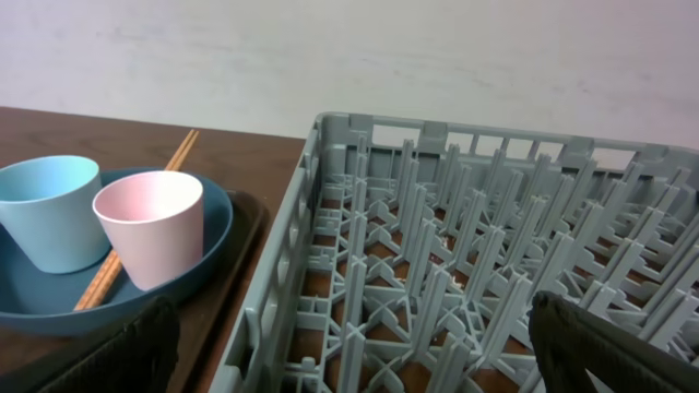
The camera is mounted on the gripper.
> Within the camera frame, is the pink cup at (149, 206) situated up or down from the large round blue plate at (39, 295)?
up
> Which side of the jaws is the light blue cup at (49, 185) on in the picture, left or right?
left
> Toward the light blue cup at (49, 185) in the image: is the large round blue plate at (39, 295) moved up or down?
up
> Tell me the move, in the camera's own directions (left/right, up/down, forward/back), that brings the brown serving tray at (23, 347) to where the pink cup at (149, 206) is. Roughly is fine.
right 0.06m; up 0.10m; forward 0.05m
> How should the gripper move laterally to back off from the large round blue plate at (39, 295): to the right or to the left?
right
